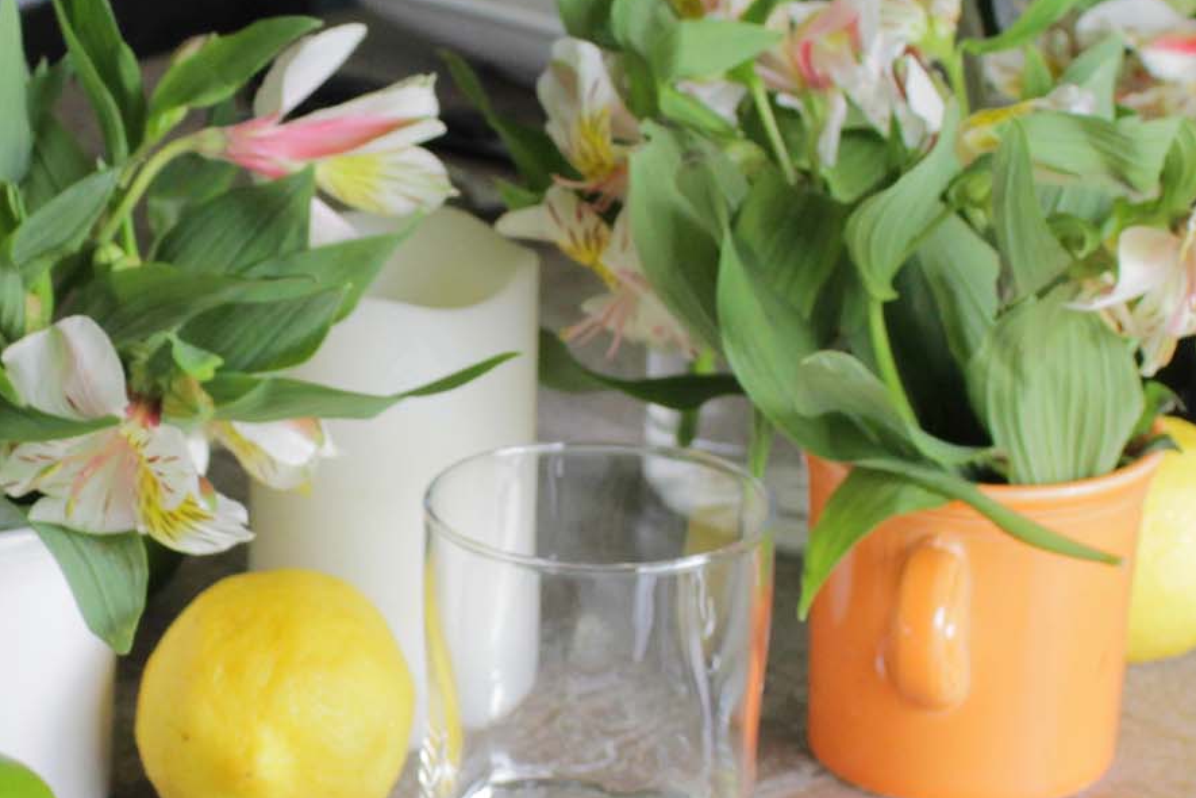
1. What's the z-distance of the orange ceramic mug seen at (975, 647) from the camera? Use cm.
The depth is 118.1 cm.
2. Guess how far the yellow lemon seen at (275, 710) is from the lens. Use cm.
I'd estimate 114.6 cm.
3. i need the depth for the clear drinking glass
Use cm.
Around 114.4 cm.
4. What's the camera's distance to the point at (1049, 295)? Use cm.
113.5 cm from the camera.
